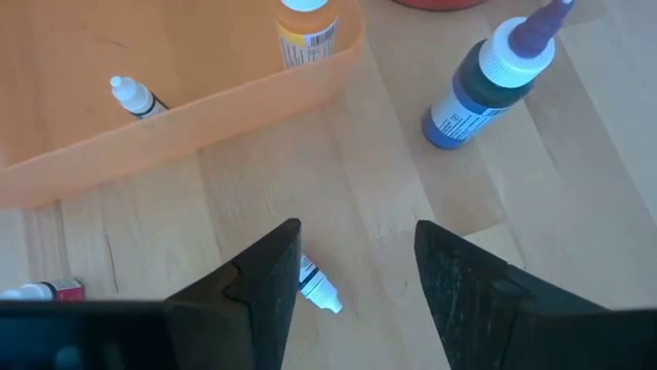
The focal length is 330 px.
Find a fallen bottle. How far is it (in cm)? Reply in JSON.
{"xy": [319, 288], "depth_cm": 19.5}
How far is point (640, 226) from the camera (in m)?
0.221
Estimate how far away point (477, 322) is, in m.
0.070
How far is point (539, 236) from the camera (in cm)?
21.9
